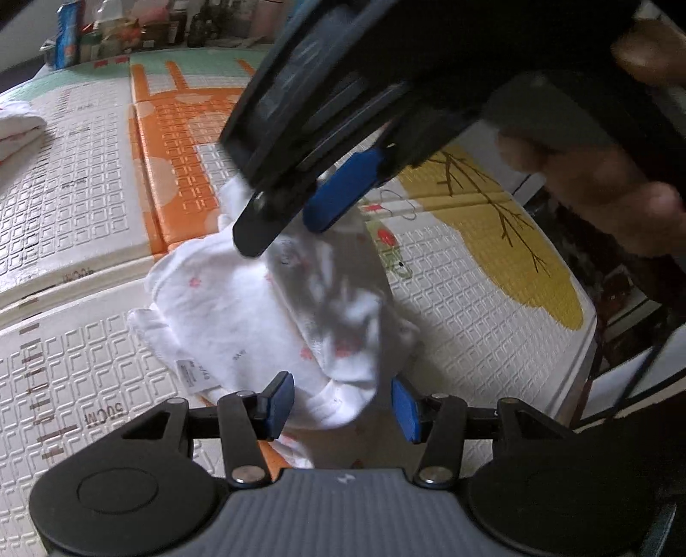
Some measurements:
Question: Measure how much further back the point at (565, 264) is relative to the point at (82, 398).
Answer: 35.3 centimeters more distance.

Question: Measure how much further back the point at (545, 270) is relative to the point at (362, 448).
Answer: 24.9 centimeters more distance.

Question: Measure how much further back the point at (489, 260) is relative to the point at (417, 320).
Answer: 9.9 centimeters more distance.

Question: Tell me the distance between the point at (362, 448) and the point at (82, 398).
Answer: About 18.2 centimeters, straight-line.

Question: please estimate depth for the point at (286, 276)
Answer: Around 15.5 centimeters.

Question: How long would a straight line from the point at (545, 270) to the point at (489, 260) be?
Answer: About 15.4 centimeters.

